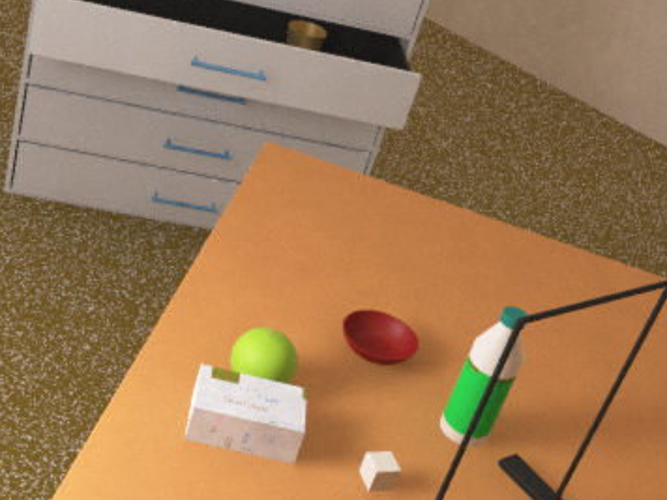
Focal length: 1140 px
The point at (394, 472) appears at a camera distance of 1.29 m.
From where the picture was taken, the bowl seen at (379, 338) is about 1.55 m away.
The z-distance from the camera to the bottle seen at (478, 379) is 1.37 m.
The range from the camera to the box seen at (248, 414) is 1.27 m.
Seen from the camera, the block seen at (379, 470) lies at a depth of 1.28 m.
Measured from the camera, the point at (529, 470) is 1.39 m away.
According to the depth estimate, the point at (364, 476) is 1.31 m from the camera.
